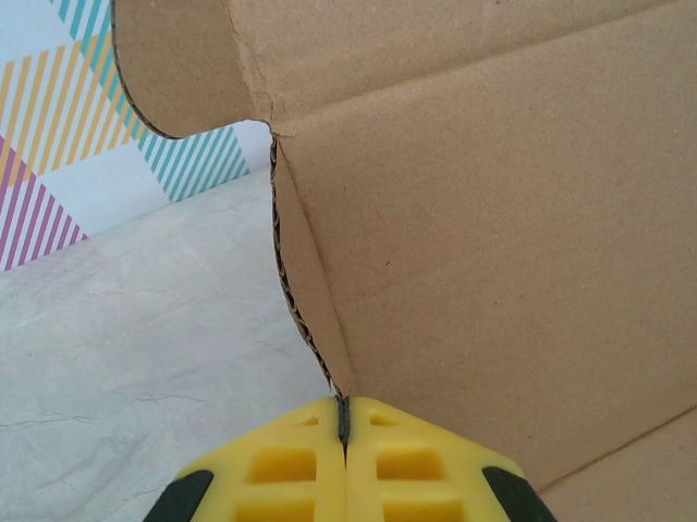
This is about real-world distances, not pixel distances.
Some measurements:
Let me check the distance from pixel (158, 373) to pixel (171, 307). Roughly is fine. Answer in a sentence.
Measured in 3D, the distance from pixel (158, 373) to pixel (171, 307) is 6 cm.

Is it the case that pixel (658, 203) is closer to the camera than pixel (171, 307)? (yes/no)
yes

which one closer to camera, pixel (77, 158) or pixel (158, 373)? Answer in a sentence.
Of pixel (77, 158) and pixel (158, 373), the camera is closer to pixel (158, 373).

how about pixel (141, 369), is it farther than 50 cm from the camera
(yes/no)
no

